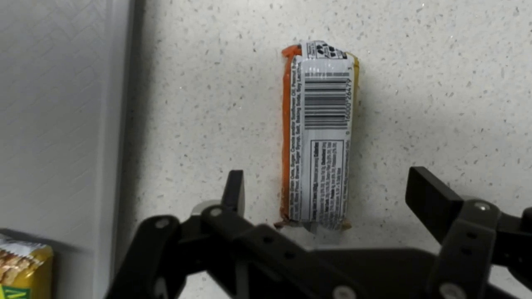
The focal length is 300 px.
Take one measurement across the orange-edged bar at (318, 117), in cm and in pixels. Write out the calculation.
Actual size ≈ 12.7 cm
Endpoints: (314, 233), (321, 41)
Size in the image = √((321 - 314)² + (233 - 41)²) = 192 px
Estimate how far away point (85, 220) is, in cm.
20.7
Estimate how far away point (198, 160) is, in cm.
20.3
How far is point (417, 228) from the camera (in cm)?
21.7
